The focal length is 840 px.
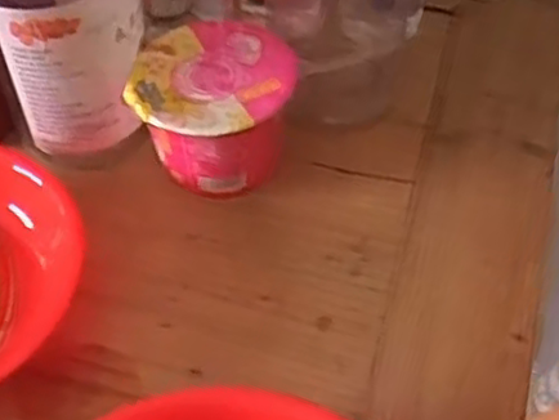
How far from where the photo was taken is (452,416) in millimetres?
441

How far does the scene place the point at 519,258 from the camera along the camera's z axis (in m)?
0.499

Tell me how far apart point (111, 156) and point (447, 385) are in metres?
0.260

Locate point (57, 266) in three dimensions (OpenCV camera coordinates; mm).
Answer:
(-127, 32, 471)

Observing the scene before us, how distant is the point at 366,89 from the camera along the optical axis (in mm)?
583

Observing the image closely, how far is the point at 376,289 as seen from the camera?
0.492 m

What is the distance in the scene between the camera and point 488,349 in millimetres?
463

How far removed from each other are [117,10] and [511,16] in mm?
304

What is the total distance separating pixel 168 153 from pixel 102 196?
58 mm

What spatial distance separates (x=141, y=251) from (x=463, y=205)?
19.9 centimetres

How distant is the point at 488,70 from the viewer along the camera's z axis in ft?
1.976

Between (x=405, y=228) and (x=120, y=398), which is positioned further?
(x=405, y=228)

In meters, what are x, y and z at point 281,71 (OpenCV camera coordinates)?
(0.000, -0.081, 0.510)

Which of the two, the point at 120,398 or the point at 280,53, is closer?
the point at 120,398

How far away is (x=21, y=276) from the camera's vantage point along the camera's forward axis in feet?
1.569

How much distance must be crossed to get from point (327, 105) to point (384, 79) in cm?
4.6

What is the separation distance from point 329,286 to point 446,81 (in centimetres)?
18.3

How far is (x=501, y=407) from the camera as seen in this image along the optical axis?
1.455 ft

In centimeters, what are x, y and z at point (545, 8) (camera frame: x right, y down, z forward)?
(19.3, -14.5, 65.1)

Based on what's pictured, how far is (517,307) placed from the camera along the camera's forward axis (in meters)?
0.479
